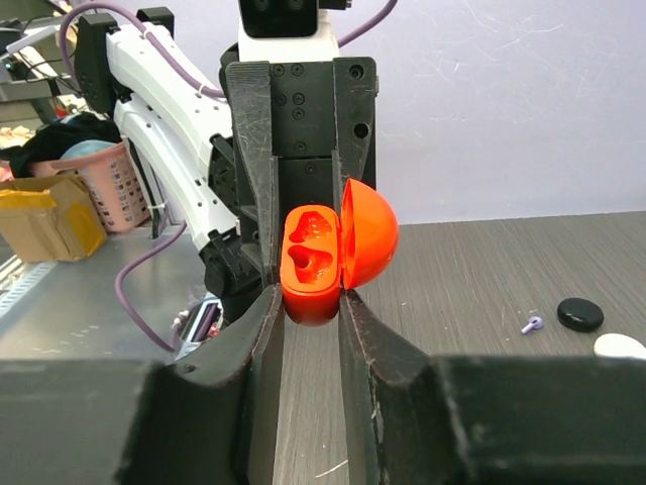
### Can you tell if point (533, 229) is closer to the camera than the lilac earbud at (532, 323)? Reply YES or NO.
NO

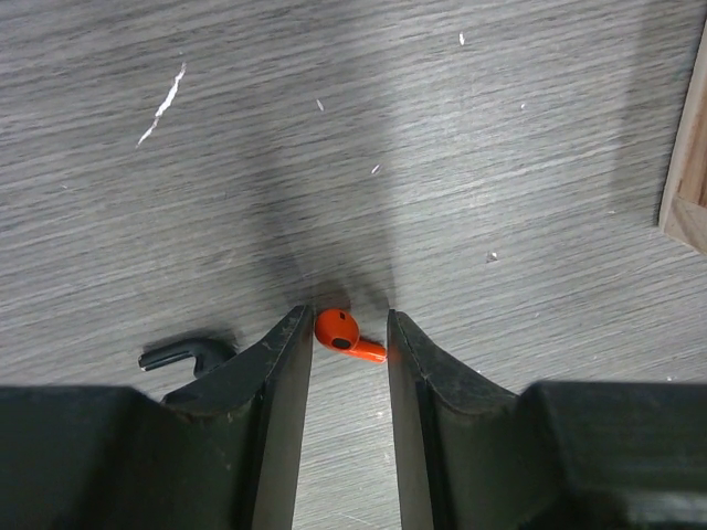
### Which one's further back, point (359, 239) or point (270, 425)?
Point (359, 239)

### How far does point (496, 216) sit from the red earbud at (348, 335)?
2.5 in

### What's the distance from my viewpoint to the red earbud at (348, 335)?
5.7 in

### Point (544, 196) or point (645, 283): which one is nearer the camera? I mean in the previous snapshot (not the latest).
Point (645, 283)

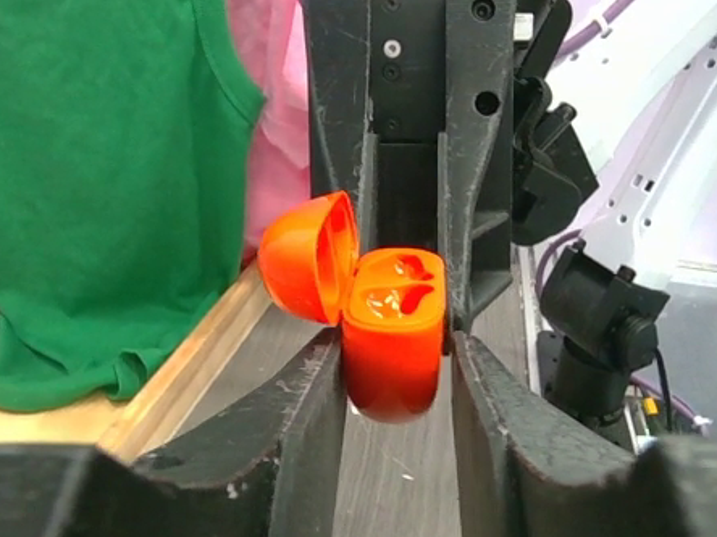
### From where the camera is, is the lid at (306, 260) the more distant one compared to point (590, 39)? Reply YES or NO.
NO

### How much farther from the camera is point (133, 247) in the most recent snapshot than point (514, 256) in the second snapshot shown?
15.3 in

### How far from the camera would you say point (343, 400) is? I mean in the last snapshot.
5.3 in

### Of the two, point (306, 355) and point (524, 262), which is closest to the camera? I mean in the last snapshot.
Point (306, 355)

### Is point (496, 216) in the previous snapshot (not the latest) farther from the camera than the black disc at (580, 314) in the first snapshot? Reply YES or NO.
NO

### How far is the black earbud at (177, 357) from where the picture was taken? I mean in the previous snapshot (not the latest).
5.6 in

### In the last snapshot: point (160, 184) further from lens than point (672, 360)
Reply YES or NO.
NO

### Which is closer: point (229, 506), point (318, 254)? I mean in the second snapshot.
Point (229, 506)

